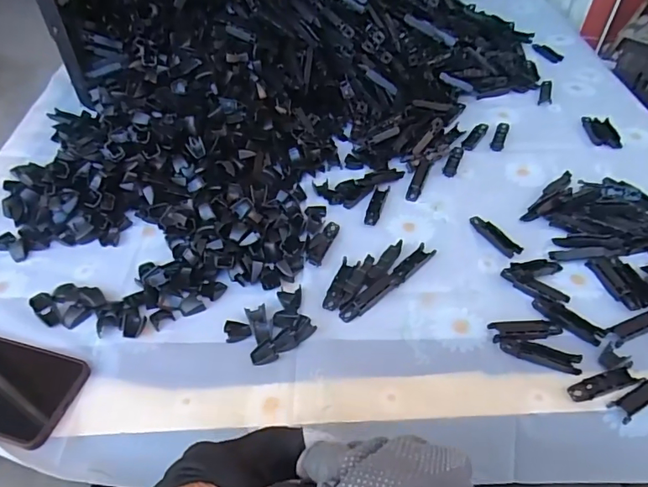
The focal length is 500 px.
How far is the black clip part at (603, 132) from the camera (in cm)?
67.6
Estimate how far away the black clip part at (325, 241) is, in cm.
53.6
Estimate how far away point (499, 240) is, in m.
0.541
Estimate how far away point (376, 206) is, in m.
0.576
